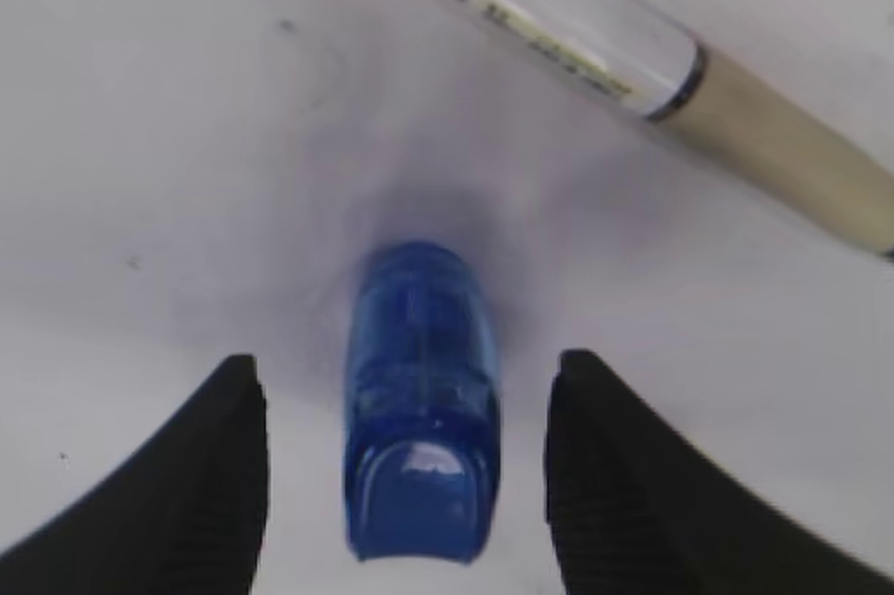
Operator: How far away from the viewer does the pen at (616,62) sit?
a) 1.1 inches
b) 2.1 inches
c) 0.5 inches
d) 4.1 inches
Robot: d) 4.1 inches
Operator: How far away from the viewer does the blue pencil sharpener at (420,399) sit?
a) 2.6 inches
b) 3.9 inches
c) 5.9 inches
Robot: b) 3.9 inches
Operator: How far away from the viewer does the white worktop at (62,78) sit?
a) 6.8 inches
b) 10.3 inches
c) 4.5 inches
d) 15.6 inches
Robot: c) 4.5 inches
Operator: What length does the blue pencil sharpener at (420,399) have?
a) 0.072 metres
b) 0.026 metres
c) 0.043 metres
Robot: c) 0.043 metres
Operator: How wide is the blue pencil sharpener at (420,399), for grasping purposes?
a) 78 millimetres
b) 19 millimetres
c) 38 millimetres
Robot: b) 19 millimetres
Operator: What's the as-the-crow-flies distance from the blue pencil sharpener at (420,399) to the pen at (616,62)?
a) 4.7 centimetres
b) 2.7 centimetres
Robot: a) 4.7 centimetres
